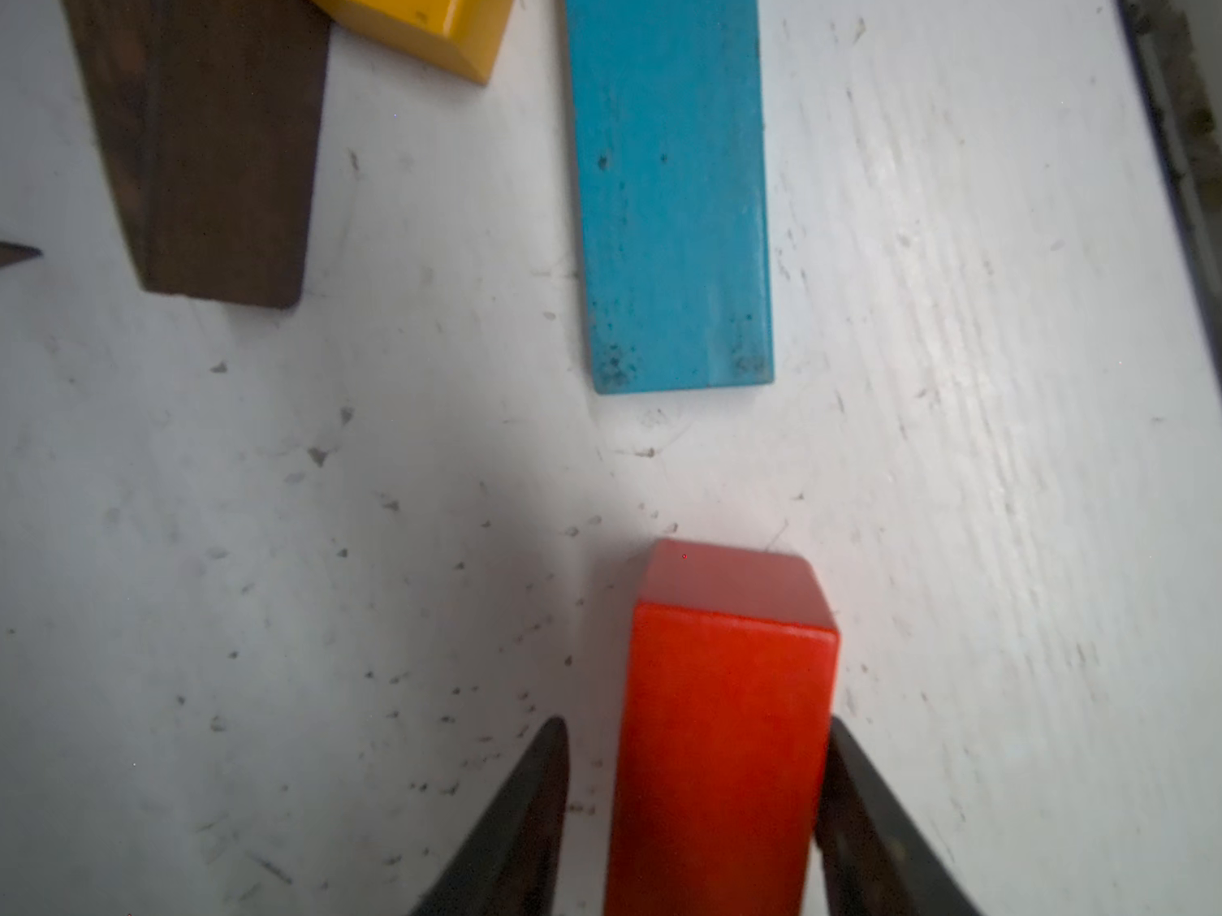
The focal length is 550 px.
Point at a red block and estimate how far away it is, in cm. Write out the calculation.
Pixel: (733, 650)
Endpoints: (621, 731), (824, 754)
Apparent size = √((824 − 621)² + (754 − 731)²) = 204 px
Real size ≈ 2.9 cm
Depth = focal length × real size ÷ apparent size = 550 × 2.9 ÷ 204 = 7.8 cm
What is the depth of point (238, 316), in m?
0.11
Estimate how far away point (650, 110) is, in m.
0.09
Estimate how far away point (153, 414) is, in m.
0.11
